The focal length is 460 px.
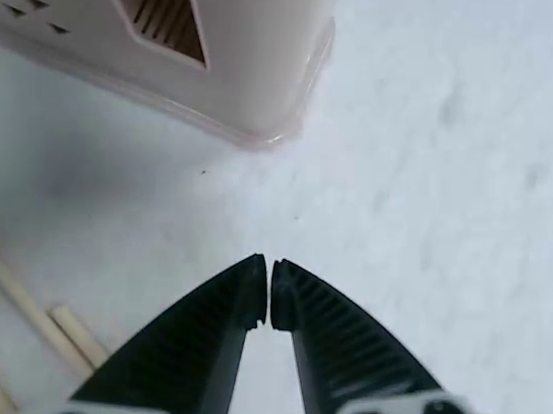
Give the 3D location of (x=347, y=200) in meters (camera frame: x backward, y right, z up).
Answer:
(-0.194, 0.030, 0.003)

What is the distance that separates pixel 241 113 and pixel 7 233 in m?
0.10

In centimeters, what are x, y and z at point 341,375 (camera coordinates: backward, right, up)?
(-8.8, 1.2, -3.2)

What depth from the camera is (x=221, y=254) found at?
188 millimetres

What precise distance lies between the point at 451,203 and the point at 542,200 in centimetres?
4.0

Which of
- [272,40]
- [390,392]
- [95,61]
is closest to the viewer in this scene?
[390,392]

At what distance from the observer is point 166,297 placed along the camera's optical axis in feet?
0.60

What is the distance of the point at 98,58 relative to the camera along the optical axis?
6.68 inches

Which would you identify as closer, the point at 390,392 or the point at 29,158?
the point at 390,392

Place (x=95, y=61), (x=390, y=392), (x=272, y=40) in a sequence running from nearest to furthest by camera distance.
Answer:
1. (x=390, y=392)
2. (x=272, y=40)
3. (x=95, y=61)

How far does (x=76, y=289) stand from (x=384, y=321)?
0.12 metres

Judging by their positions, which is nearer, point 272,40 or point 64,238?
point 272,40

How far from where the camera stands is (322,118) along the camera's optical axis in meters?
0.20

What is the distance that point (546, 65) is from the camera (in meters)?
0.21

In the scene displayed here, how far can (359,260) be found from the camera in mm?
191

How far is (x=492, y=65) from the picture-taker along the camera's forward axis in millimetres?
208

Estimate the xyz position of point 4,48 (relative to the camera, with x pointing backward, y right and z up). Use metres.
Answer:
(-0.194, -0.113, 0.066)

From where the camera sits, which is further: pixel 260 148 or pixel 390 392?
pixel 260 148

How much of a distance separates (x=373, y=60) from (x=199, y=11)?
0.12m

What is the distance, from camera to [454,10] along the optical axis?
0.21m

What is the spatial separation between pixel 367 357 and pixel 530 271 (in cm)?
13.4

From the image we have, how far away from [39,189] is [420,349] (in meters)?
0.17

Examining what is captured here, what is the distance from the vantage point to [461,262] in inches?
7.61
